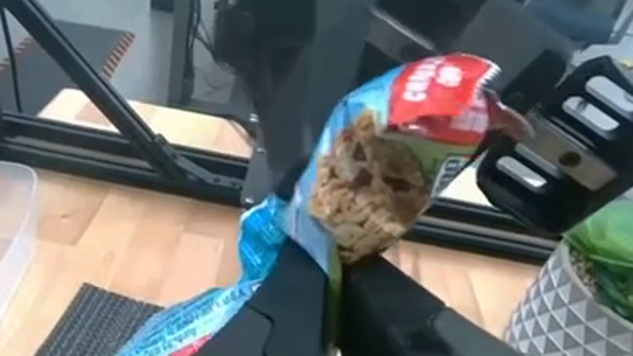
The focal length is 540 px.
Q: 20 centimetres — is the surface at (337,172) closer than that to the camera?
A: Yep
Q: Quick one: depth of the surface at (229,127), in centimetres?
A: 73.6 centimetres
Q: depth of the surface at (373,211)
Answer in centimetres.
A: 9.5 centimetres
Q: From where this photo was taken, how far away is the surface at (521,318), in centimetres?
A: 48.0 centimetres
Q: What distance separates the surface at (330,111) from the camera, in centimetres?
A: 12.6 centimetres
